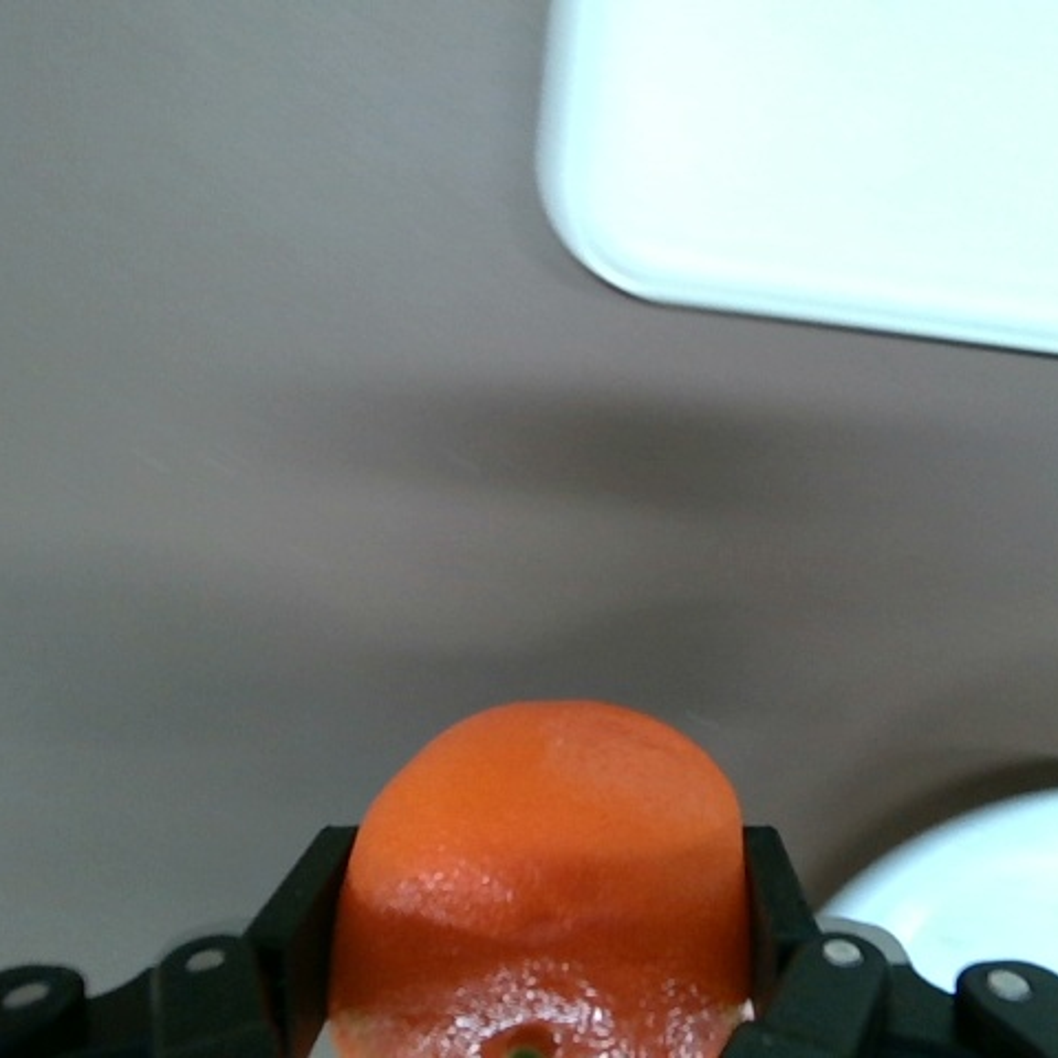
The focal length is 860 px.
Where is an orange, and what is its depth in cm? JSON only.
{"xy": [543, 898], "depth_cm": 11.9}
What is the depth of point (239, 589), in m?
0.291
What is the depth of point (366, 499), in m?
0.283
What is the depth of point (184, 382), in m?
0.267
